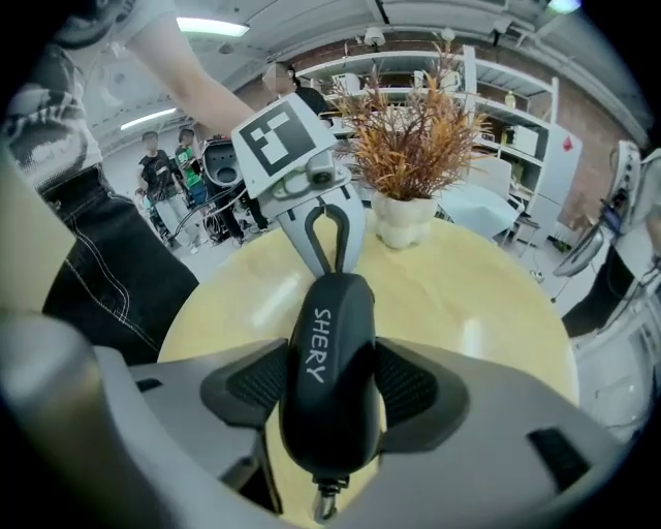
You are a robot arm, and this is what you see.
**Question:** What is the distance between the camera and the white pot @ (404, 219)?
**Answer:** ~8.1 inches

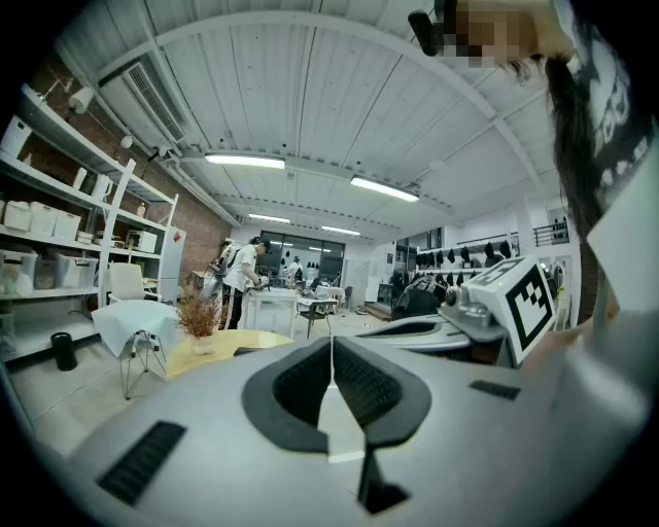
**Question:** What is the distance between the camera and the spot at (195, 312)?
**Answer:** ~17.2 inches

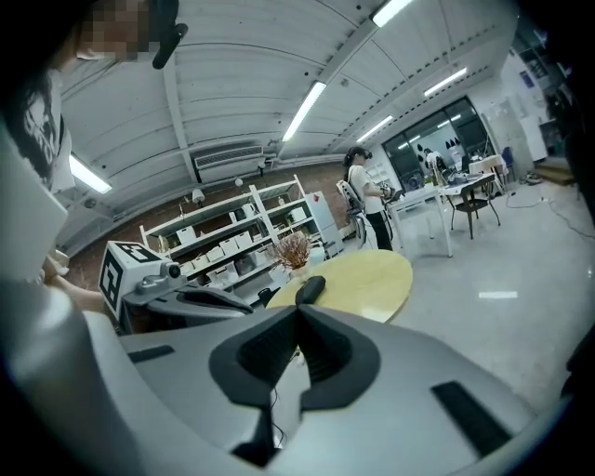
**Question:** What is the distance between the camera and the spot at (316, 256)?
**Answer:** ~53.3 inches

